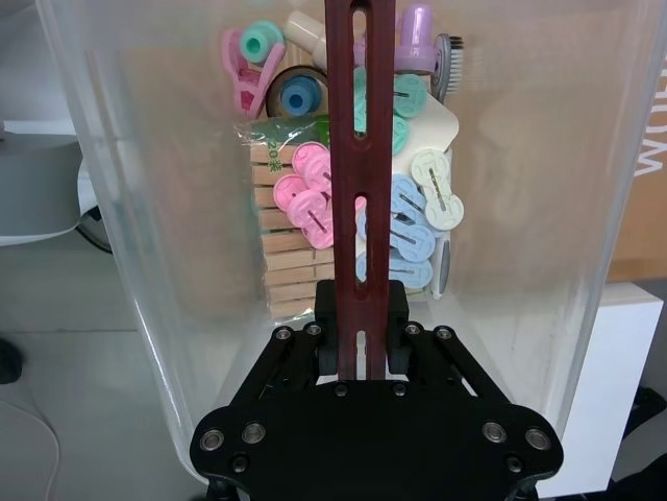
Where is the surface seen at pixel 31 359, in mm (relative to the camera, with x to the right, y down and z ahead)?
(-757, 273, 1022)

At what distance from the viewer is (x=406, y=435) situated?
10.7cm

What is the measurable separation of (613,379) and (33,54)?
752 mm

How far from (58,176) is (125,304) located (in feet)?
2.37

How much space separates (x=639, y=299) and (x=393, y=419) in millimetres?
474

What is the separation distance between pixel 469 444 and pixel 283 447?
4.8 cm

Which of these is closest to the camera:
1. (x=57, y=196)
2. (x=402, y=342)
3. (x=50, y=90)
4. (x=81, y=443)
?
(x=402, y=342)

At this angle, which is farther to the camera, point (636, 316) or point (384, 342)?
point (636, 316)

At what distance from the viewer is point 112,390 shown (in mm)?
1084

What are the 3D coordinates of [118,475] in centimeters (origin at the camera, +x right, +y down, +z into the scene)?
(-62.4, 65.6, 118.5)

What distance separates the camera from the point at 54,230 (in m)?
0.36

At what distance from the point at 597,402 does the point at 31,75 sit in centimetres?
75.6

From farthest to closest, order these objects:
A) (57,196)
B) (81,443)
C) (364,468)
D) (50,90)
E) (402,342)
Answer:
1. (81,443)
2. (50,90)
3. (57,196)
4. (402,342)
5. (364,468)

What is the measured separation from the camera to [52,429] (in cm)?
110.9

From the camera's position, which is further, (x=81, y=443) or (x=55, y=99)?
(x=81, y=443)

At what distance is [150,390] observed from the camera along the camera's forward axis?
1.10 m

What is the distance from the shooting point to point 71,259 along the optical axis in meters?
0.93

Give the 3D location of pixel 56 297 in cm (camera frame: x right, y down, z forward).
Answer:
(-65.6, 11.2, 96.7)

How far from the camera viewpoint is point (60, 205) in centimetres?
35.8

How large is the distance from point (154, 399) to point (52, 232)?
89.1cm

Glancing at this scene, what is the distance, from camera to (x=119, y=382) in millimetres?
1076

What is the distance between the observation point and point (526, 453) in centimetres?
10.2

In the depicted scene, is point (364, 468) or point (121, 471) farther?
point (121, 471)
